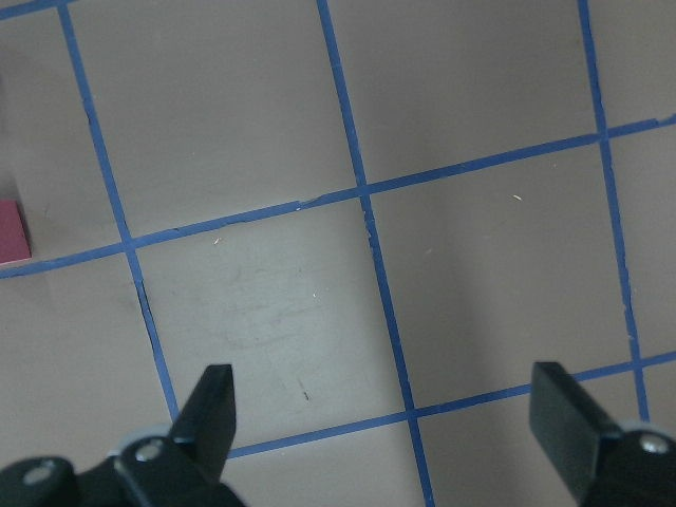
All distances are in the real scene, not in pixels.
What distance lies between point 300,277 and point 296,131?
14.4 cm

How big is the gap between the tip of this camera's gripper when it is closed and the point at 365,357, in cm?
35.9

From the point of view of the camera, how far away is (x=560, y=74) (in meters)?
0.474

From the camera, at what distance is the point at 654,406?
522 millimetres

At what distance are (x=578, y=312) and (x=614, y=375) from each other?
81 millimetres

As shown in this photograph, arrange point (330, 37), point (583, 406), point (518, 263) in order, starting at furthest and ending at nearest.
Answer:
point (518, 263) > point (330, 37) > point (583, 406)

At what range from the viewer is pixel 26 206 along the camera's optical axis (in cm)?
48.5

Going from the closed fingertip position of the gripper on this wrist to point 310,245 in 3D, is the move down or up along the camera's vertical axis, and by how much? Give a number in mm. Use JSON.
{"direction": "up", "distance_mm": 45}

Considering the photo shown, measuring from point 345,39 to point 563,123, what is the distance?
225 millimetres

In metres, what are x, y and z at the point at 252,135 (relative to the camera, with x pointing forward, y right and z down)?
(0.480, -0.091, -0.113)

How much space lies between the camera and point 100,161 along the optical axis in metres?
0.481

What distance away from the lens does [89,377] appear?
20.07 inches

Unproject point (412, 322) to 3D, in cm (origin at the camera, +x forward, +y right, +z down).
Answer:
(50.7, 6.7, 7.3)

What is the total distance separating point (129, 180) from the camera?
0.484 meters

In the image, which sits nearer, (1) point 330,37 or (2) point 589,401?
(2) point 589,401

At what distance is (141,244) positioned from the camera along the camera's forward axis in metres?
0.492

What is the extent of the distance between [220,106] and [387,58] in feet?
0.545

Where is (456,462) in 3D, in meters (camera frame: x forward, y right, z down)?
(0.528, 0.118, 0.225)

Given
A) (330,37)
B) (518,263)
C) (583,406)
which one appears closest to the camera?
(583,406)

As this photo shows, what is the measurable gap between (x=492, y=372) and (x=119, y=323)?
387 millimetres

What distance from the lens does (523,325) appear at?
508 mm

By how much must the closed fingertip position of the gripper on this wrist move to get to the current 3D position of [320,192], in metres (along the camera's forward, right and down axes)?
(0.329, -0.037, -0.097)

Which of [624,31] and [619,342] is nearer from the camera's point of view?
[624,31]

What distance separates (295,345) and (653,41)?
459mm

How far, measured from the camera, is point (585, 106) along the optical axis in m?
0.479

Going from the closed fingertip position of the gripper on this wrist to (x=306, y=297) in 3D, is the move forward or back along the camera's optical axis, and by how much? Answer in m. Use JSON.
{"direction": "forward", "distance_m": 0.343}

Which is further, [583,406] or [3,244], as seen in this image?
[3,244]
